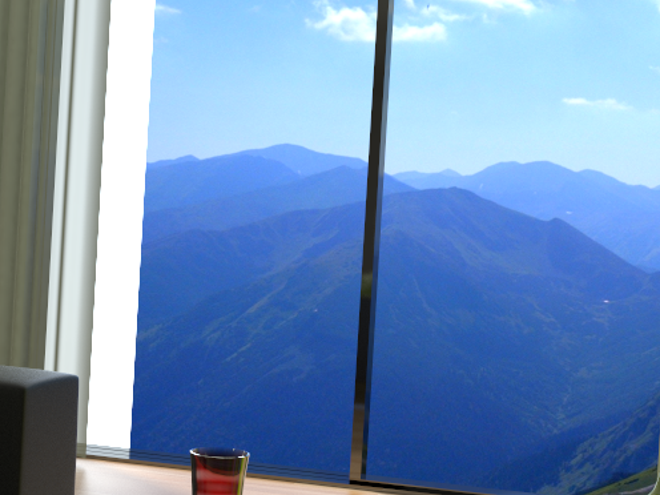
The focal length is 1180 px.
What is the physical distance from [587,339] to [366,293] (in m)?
6.23

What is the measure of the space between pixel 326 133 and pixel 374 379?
2.26m

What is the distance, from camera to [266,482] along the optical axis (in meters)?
4.46

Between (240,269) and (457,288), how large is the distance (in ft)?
6.39

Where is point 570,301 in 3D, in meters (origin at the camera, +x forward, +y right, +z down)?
(10.36, 2.09, 0.47)

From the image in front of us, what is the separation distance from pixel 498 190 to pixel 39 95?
6418mm

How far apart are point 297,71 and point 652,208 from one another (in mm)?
3326

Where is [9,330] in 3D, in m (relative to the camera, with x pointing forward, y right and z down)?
(4.68, -1.28, 0.33)

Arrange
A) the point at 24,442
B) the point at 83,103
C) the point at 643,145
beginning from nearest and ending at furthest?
1. the point at 24,442
2. the point at 83,103
3. the point at 643,145

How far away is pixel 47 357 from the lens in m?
4.62

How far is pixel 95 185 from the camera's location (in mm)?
4559

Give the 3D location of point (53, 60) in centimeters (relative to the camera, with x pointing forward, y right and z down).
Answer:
(460, -109, -73)

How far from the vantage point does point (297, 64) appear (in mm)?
10650

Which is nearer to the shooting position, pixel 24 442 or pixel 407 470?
pixel 24 442

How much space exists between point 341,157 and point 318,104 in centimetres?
52

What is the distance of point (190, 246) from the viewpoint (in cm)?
1050

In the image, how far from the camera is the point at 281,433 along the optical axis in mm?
10671

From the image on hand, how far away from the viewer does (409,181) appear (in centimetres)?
1062

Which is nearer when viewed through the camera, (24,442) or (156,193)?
(24,442)

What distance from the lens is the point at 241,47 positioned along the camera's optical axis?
10585 millimetres

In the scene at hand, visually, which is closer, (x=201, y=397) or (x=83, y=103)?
(x=83, y=103)

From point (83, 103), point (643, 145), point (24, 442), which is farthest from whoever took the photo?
point (643, 145)

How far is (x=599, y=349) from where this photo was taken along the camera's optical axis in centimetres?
1029
